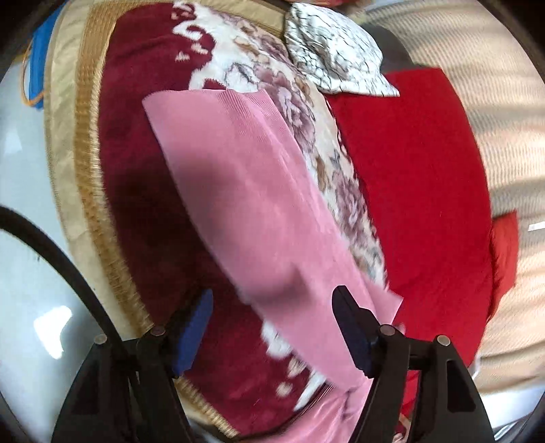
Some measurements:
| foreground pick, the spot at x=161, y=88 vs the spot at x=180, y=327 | The spot at x=180, y=327. |
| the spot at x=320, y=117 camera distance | 31.5 cm. |
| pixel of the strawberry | Not in frame. |
